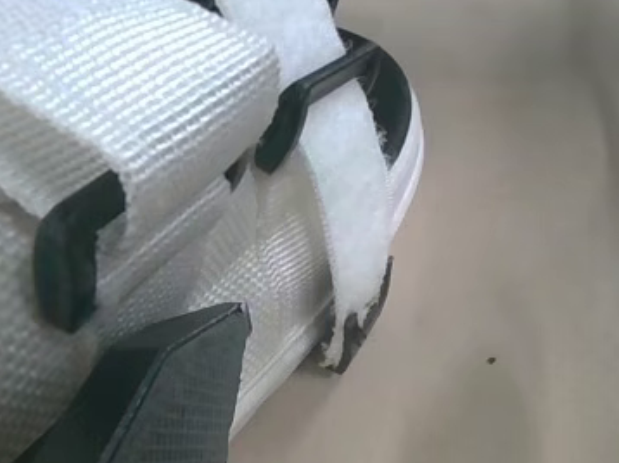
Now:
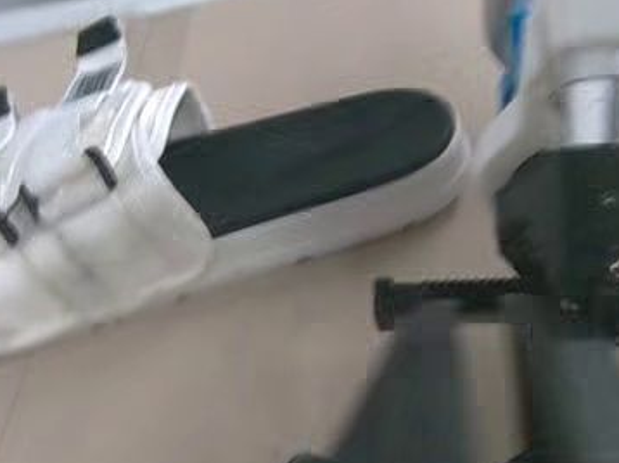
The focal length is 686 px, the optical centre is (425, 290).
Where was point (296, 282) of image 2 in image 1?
out of view
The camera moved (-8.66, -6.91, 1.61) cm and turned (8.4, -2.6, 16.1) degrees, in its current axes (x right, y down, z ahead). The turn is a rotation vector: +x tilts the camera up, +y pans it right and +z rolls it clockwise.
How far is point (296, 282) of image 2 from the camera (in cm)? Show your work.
In image 1: out of view, so can't triangulate
Depth by eye ~ 26.9 cm
